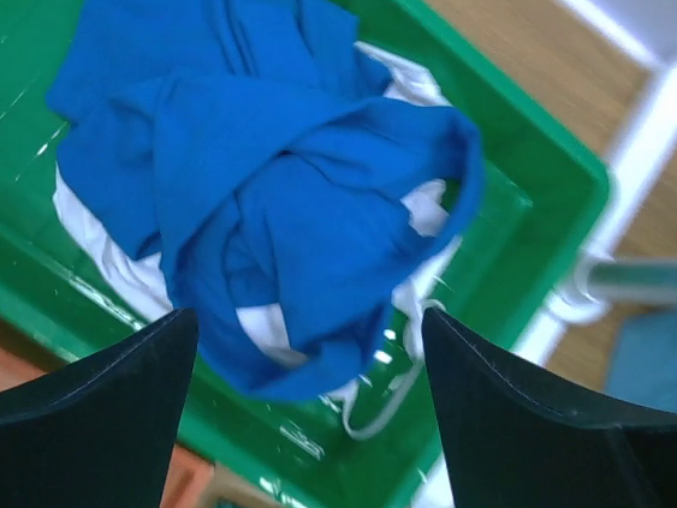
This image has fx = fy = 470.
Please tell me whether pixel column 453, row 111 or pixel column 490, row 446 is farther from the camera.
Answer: pixel column 453, row 111
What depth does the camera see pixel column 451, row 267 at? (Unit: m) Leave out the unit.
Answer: 0.304
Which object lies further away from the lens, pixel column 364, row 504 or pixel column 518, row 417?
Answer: pixel column 364, row 504
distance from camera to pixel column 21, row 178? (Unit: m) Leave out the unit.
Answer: 0.259
